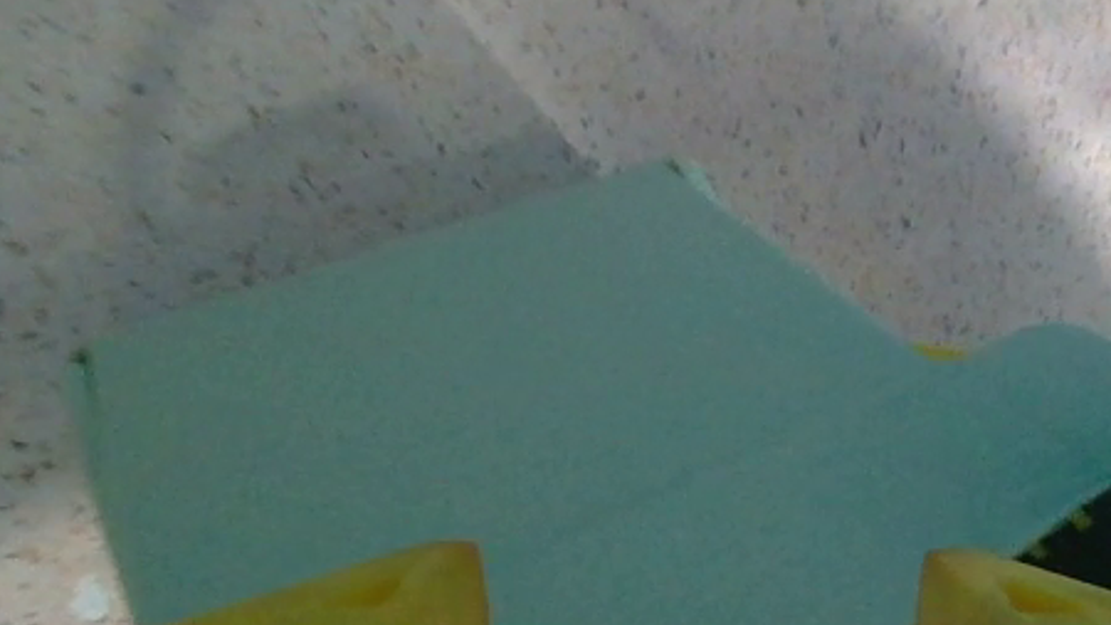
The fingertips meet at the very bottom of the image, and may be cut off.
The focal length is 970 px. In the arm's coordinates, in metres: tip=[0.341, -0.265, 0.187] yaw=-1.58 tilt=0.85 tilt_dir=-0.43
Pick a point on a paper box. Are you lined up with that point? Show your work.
Paper box: pixel (566, 445)
Going straight down, the gripper lands at: (545, 574)
Gap right in the image ≈ 0.012 m
Gap up in the image ≈ 0.021 m
Image right, in the arm's axes = (cos(yaw), sin(yaw)) = (cos(-1.58), sin(-1.58)) = (-0.009, -1.000)
Image up, in the arm's axes = (-sin(yaw), cos(yaw)) = (1.000, -0.009)
Move = gap right · image right + gap up · image up = 0.012 · (-0.009, -1.000) + 0.021 · (1.000, -0.009) = (0.021, -0.012) m
Target = tip + move = (0.341, -0.265) + (0.021, -0.012) = (0.362, -0.277) m
Distance to move = √(0.021² + (-0.012)²) = 0.024 m
Lined up (within 0.02 m)? 0.024 ≥ 0.02, so no
